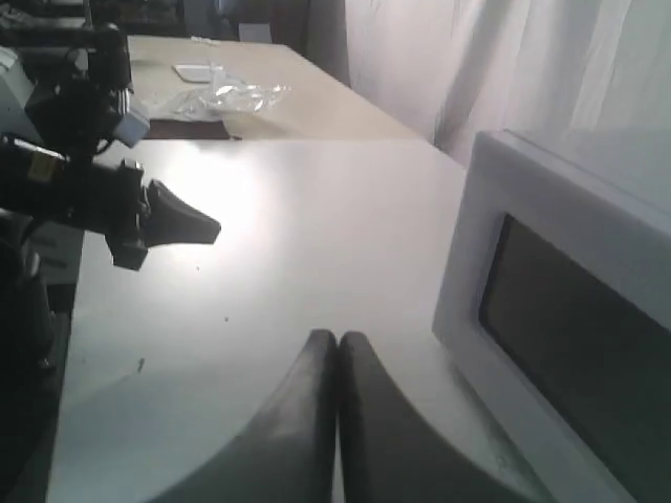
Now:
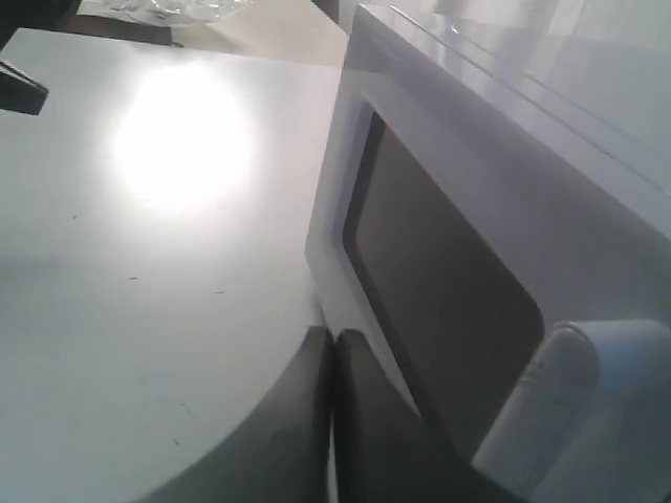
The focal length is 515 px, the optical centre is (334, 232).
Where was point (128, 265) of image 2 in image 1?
[285, 359]
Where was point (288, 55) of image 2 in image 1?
[334, 134]
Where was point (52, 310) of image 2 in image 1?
[244, 410]
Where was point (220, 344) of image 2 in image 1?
hidden
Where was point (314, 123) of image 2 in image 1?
[378, 197]
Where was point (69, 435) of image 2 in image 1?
out of view
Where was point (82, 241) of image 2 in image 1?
[238, 341]
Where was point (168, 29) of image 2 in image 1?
[220, 123]
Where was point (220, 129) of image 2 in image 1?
[303, 216]
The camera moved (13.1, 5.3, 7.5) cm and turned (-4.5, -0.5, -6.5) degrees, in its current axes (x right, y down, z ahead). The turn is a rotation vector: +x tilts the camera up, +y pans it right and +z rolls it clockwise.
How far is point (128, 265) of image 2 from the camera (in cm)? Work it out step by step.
In image 1: (285, 359)
Lens distortion: small
Without the rotation = (285, 359) rotated by (4.5, 0.5, 6.5) degrees = (279, 311)
Disparity in x = 279 - 128 = 151 px
Pixels from centre = 279 - 334 = -55 px
Depth = (focal length × move right - pixels from centre × move ahead) / disparity = (515 × 13.1 - (-55) × 7.5) / 151 = (6746.5 - (-412.5)) / 151 = 7159 / 151 = 47.4 cm
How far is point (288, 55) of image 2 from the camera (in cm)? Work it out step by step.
In image 1: (334, 134)
Lens distortion: small
Without the rotation = (334, 134) rotated by (4.5, 0.5, 6.5) degrees = (352, 92)
Disparity in x = 352 - 288 = 64 px
Pixels from centre = 352 - 334 = 18 px
Depth = (focal length × move right - pixels from centre × move ahead) / disparity = (515 × 13.1 - 18 × 7.5) / 64 = (6746.5 - 135) / 64 = 6611.5 / 64 = 103.3 cm
